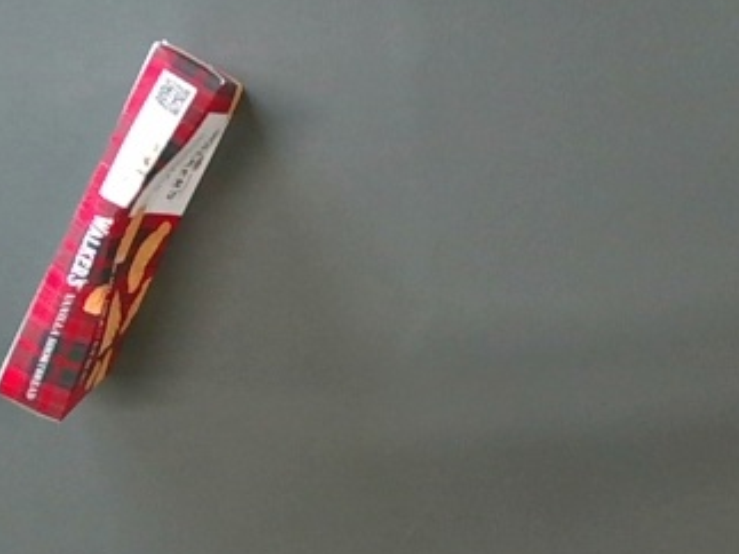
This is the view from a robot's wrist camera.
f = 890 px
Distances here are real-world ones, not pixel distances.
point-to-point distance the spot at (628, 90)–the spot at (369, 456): 284 millimetres
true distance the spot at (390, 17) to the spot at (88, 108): 193 millimetres
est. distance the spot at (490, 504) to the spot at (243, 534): 166 millimetres
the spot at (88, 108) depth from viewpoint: 545 millimetres
